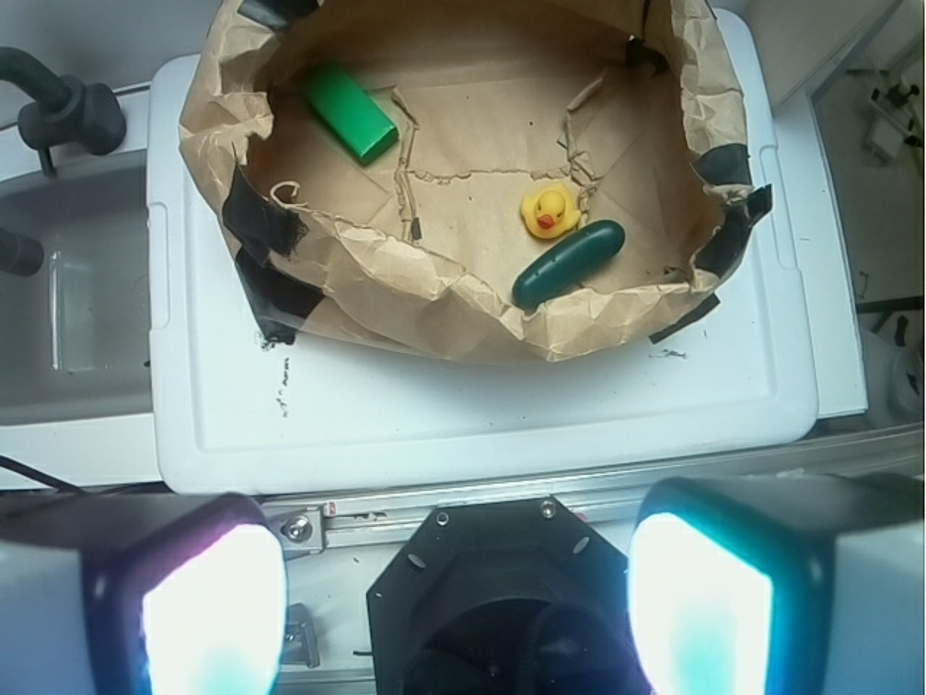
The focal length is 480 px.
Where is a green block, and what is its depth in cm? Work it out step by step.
Pixel: (342, 104)
Edges: (313, 73), (384, 150)
Apparent size = sqrt((384 - 313)^2 + (150 - 73)^2) = 105 px
Physical size: about 6.8 cm
Depth = focal length * physical size / apparent size = 480 * 6.8 / 105 = 31.1 cm
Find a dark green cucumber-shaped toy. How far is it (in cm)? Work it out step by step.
Pixel: (589, 246)
Edges: (555, 247), (579, 281)
Apparent size = sqrt((579 - 555)^2 + (281 - 247)^2) = 42 px
Physical size: about 2.4 cm
Depth = focal length * physical size / apparent size = 480 * 2.4 / 42 = 27.4 cm
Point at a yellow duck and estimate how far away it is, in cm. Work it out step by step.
Pixel: (547, 213)
Edges: (539, 192), (561, 235)
Apparent size = sqrt((561 - 539)^2 + (235 - 192)^2) = 48 px
Physical size: about 2.9 cm
Depth = focal length * physical size / apparent size = 480 * 2.9 / 48 = 29.0 cm
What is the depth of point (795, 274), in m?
0.285
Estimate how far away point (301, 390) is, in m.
0.290
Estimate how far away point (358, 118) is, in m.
0.290
